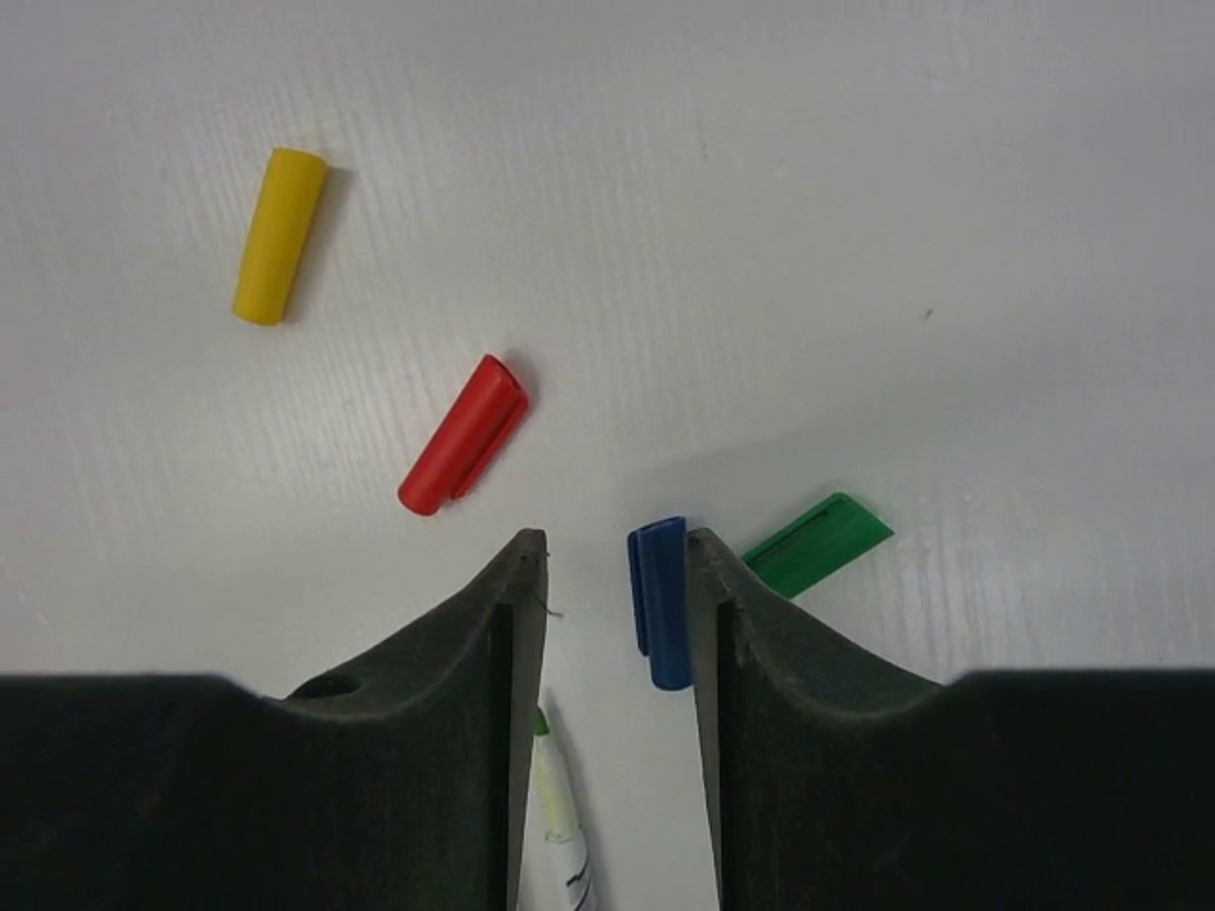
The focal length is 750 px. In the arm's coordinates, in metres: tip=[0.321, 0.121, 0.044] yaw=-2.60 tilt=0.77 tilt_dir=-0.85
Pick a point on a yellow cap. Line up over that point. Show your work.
Yellow cap: at (293, 181)
Going straight down, the gripper lands at: (637, 513)
Offset right in the image ≈ -0.077 m
Offset up in the image ≈ 0.078 m
Image right, in the arm's axes = (cos(yaw), sin(yaw)) = (cos(-2.60), sin(-2.60)) = (-0.857, -0.516)
Image up, in the arm's axes = (-sin(yaw), cos(yaw)) = (0.516, -0.857)
Move = offset right × image right + offset up × image up = -0.077 × (-0.857, -0.516) + 0.078 × (0.516, -0.857) = (0.106, -0.027) m
New position = tip + move = (0.321, 0.121) + (0.106, -0.027) = (0.427, 0.094) m
Distance to move = √(0.106² + (-0.027)²) = 0.109 m
Already lined up (within 0.02 m)? 0.109 ≥ 0.02, so no
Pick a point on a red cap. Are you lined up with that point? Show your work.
Red cap: at (490, 403)
Going straight down, the gripper lands at: (637, 513)
Offset right in the image ≈ -0.032 m
Offset up in the image ≈ 0.027 m
Image right, in the arm's axes = (cos(yaw), sin(yaw)) = (cos(-2.60), sin(-2.60)) = (-0.857, -0.516)
Image up, in the arm's axes = (-sin(yaw), cos(yaw)) = (0.516, -0.857)
Move = offset right × image right + offset up × image up = -0.032 × (-0.857, -0.516) + 0.027 × (0.516, -0.857) = (0.041, -0.007) m
New position = tip + move = (0.321, 0.121) + (0.041, -0.007) = (0.362, 0.114) m
Distance to move = √(0.041² + (-0.007)²) = 0.042 m
Lined up (within 0.02 m)? 0.042 ≥ 0.02, so no
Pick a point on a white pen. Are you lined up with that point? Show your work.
White pen: at (562, 834)
Going straight down, the gripper lands at: (637, 513)
Offset right in the image ≈ -0.018 m
Offset up in the image ≈ -0.085 m
Image right, in the arm's axes = (cos(yaw), sin(yaw)) = (cos(-2.60), sin(-2.60)) = (-0.857, -0.516)
Image up, in the arm's axes = (-sin(yaw), cos(yaw)) = (0.516, -0.857)
Move = offset right × image right + offset up × image up = -0.018 × (-0.857, -0.516) + (-0.085) × (0.516, -0.857) = (-0.028, 0.082) m
New position = tip + move = (0.321, 0.121) + (-0.028, 0.082) = (0.293, 0.203) m
Distance to move = √((-0.028)² + 0.082²) = 0.087 m
Lined up (within 0.02 m)? 0.087 ≥ 0.02, so no
